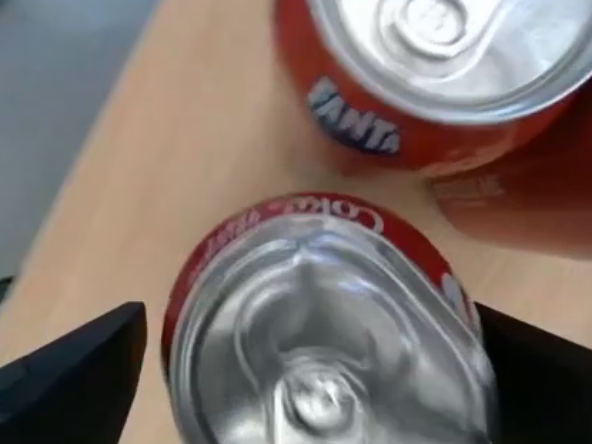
Weighing the spot at (574, 276) against the red Coca-Cola can at (333, 351) for camera distance, the nearer is the red Coca-Cola can at (333, 351).
Weighing the spot at (181, 223) against the orange Fanta can at (461, 64) for camera distance, the nearer is the orange Fanta can at (461, 64).
Weighing the spot at (548, 172) against the spot at (257, 340) for camera distance, the nearer is the spot at (257, 340).
Weighing the spot at (554, 124) against the spot at (519, 194) for camera distance, the nearer is the spot at (554, 124).
